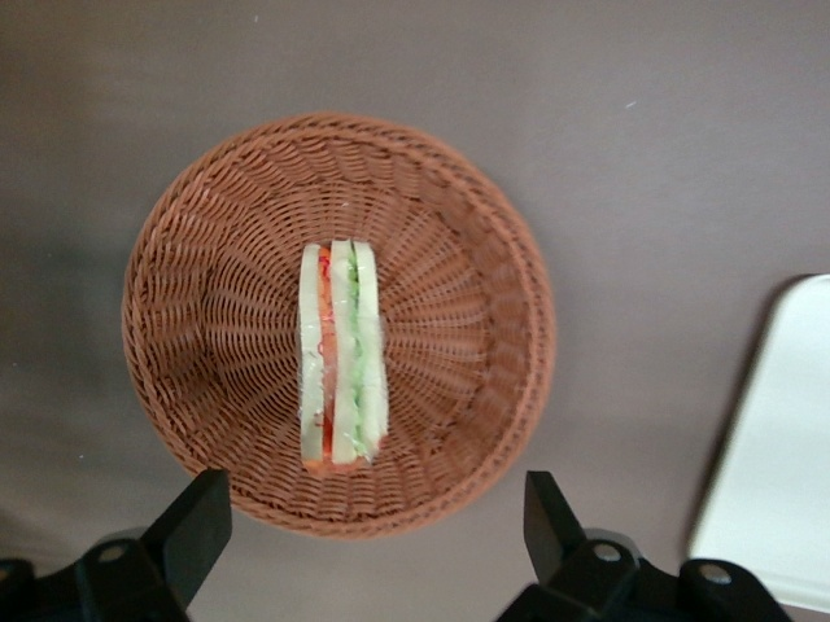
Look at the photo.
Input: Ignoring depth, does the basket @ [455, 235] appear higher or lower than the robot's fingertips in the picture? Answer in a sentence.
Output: The basket @ [455, 235] is higher in the picture.
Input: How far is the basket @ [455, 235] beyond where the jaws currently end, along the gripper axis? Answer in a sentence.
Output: The approach depth from the fingertips to the basket @ [455, 235] is about 8.4 in.
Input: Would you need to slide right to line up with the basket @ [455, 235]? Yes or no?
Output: yes
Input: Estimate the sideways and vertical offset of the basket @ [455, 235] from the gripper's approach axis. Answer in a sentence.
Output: Aligning the claw with the basket @ [455, 235] in the gripper's frame takes 1.6 in right and 3.0 in up.
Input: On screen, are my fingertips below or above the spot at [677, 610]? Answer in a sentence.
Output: In the photo, the fingertips are above the spot at [677, 610].
